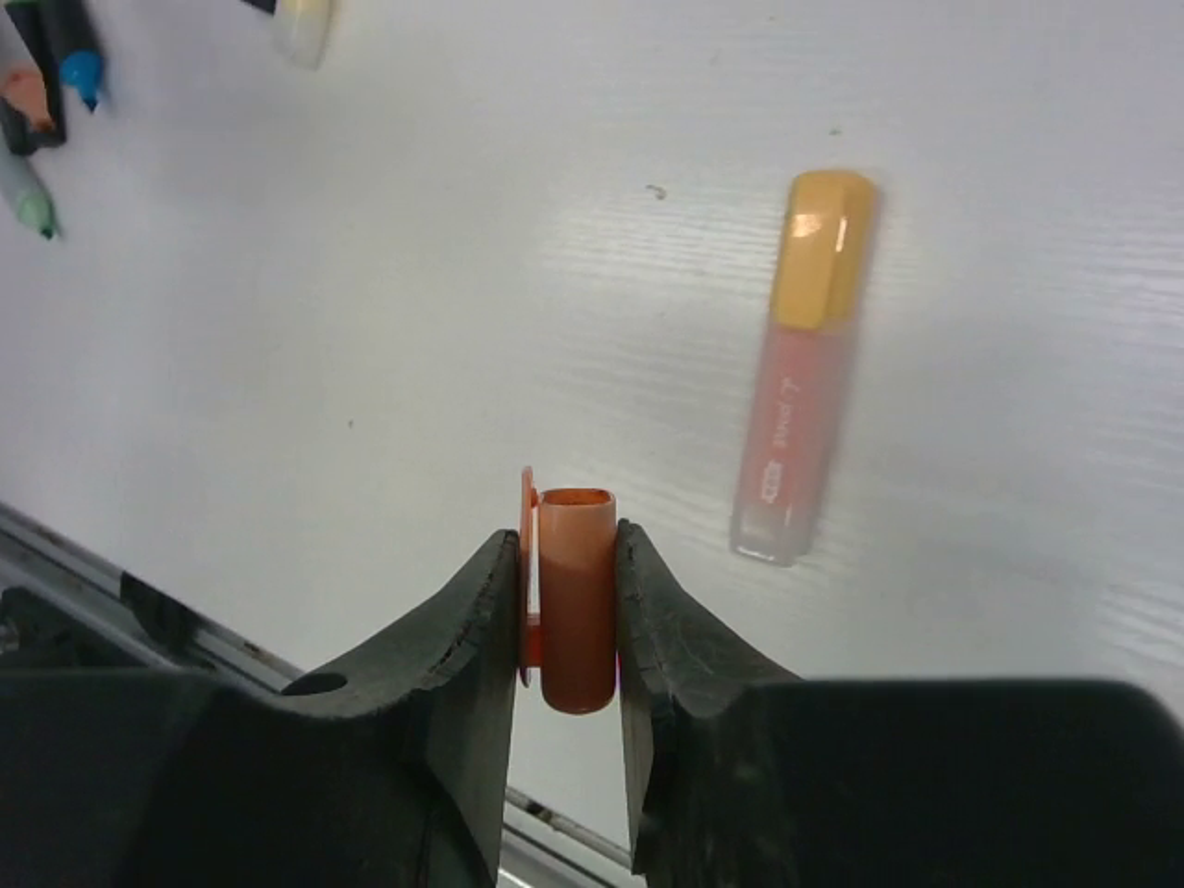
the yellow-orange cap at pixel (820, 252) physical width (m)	0.022
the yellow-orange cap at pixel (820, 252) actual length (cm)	4.2
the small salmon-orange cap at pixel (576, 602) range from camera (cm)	13.0
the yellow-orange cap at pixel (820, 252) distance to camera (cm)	19.9
